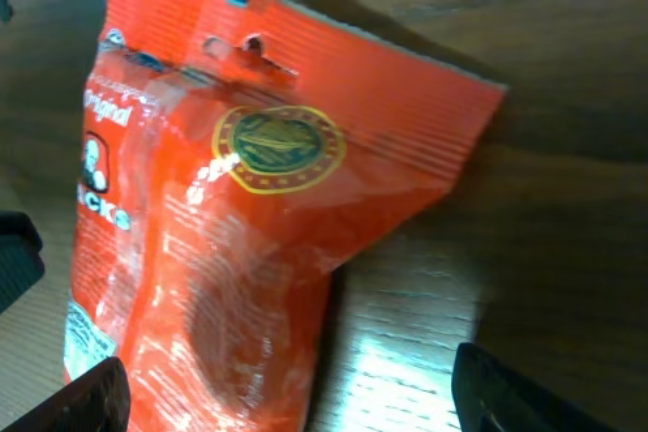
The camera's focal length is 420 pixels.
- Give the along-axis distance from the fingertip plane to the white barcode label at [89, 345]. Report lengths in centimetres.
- about 3.1 centimetres
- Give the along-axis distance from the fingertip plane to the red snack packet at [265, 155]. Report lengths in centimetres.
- about 1.6 centimetres
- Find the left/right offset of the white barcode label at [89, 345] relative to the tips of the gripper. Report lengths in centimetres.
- left by 5.9 centimetres
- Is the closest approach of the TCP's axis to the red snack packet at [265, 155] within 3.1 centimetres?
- no
